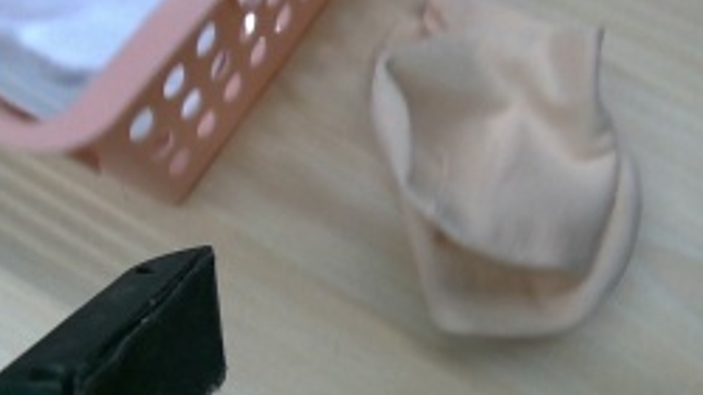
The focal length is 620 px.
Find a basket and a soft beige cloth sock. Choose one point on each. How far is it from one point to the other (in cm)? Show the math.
Basket: pixel (235, 40), depth ≈ 18.6 cm
Soft beige cloth sock: pixel (501, 145), depth ≈ 22.5 cm
Offset across the image ≈ 8.9 cm
Depth offset = 22.5 − 18.6 = 3.9 cm
Total distance = √(offset across the image² + depth offset²) = √(8.9² + 3.9²) = 9.7 cm
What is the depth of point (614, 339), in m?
0.21
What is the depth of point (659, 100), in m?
0.23
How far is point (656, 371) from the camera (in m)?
0.21
